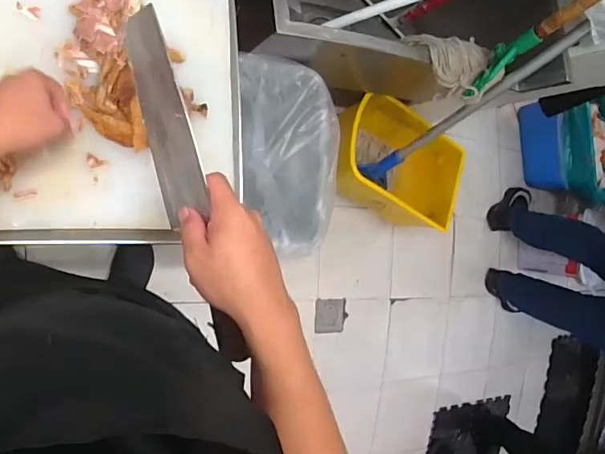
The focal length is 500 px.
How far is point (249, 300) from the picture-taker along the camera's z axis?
0.383m

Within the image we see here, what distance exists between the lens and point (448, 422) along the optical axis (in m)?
1.992

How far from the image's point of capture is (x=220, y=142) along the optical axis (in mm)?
554

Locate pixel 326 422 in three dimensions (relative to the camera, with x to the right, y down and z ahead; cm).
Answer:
(2.9, 16.5, 41.0)

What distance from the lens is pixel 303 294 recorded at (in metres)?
1.609

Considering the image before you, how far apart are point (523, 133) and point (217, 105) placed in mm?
2155

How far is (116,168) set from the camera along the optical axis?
0.502 meters

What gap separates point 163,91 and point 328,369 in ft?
4.690

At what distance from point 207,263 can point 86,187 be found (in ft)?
0.658

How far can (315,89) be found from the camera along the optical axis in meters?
1.056

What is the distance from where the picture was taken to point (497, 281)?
6.745ft

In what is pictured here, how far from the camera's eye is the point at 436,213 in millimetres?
1479

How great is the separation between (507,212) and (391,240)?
618 millimetres

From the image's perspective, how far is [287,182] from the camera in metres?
1.104

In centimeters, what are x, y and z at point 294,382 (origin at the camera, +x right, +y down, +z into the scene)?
(-0.2, 12.3, 38.8)

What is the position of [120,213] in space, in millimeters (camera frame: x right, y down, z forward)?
(-191, -16, 498)

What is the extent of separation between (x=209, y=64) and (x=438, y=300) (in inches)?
61.27
